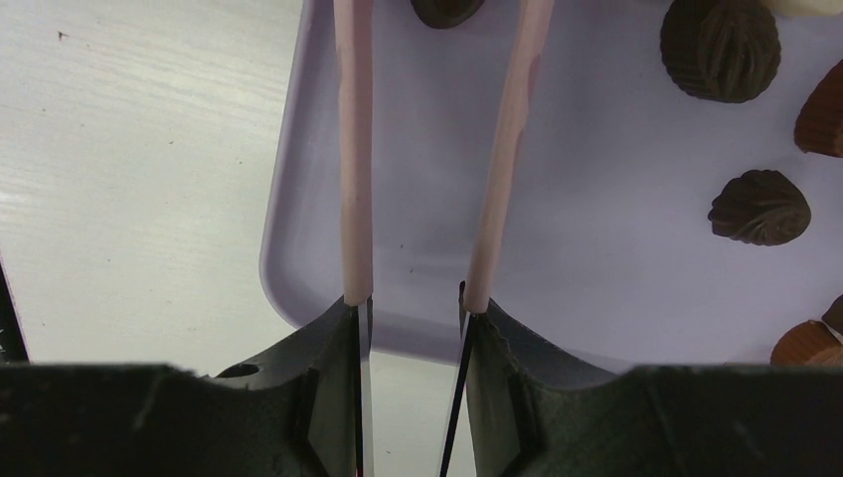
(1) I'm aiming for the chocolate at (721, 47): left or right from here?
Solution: right
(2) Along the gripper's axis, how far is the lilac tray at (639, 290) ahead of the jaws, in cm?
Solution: 1.8 centimetres
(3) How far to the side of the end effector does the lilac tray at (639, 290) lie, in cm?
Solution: 9.6 centimetres right
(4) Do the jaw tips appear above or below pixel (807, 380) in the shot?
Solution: above
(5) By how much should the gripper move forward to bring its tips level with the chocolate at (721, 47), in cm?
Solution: 3.5 centimetres
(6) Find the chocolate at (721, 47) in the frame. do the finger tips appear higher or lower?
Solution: lower
